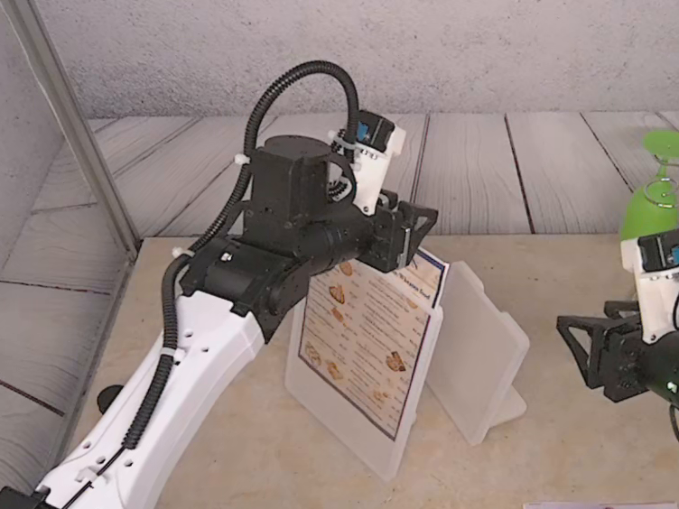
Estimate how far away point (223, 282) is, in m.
0.529
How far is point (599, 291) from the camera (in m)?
1.167
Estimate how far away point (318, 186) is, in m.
0.575
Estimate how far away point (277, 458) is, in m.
0.962
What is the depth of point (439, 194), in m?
1.195
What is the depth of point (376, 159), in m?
0.653
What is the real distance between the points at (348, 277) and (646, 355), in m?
0.390
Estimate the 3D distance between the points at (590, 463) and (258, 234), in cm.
60.8
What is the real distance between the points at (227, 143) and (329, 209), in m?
0.555
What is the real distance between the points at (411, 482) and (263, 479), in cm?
20.7
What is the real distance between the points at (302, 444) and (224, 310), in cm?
51.1
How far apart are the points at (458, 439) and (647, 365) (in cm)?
45.1
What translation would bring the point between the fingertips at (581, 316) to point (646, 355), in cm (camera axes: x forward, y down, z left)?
-10.0, 2.9, -3.2
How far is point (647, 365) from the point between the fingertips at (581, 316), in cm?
11.2
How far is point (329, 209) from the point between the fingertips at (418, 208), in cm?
13.8
